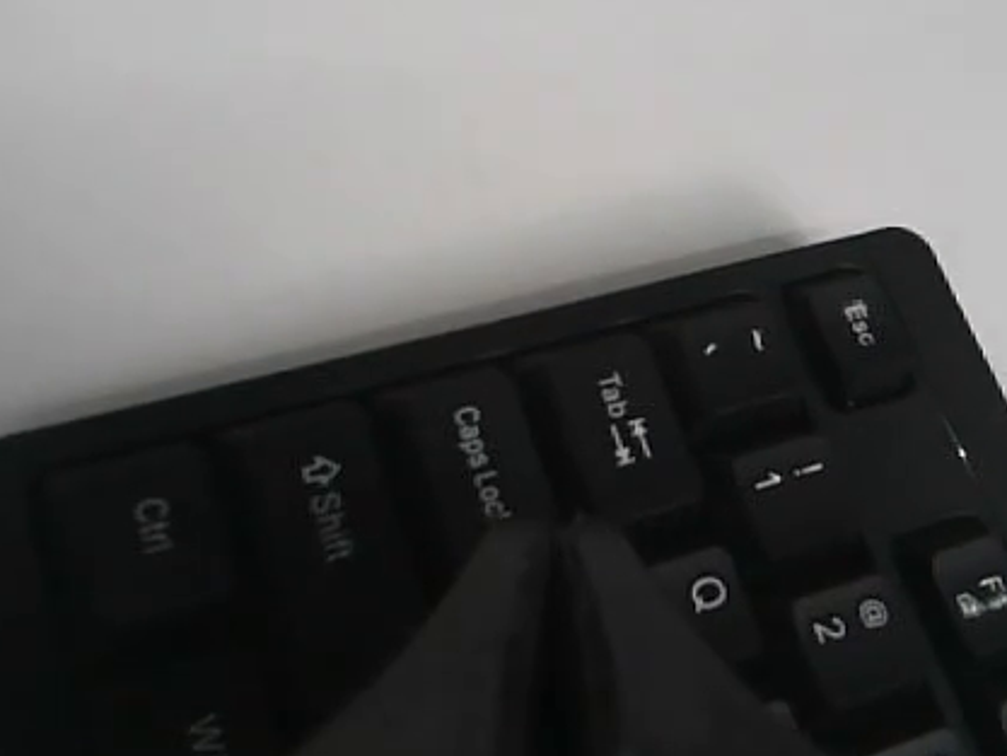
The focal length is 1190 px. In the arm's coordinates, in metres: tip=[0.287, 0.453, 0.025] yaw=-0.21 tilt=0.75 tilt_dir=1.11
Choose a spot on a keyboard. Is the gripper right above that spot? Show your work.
Keyboard: pixel (148, 592)
Where the gripper would land: (478, 692)
Error right in the image ≈ -0.041 m
Error up in the image ≈ 0.008 m
Image right, in the arm's axes = (cos(yaw), sin(yaw)) = (cos(-0.21), sin(-0.21)) = (0.978, -0.208)
Image up, in the arm's axes = (-sin(yaw), cos(yaw)) = (0.208, 0.978)
Move = error right · image right + error up · image up = -0.041 · (0.978, -0.208) + 0.008 · (0.208, 0.978) = (-0.038, 0.016) m
Goal = tip + move = (0.287, 0.453) + (-0.038, 0.016) = (0.249, 0.469) m
Distance to move = √((-0.038)² + 0.016²) = 0.041 m
Lined up (within 0.02 m)? 0.041 ≥ 0.02, so no
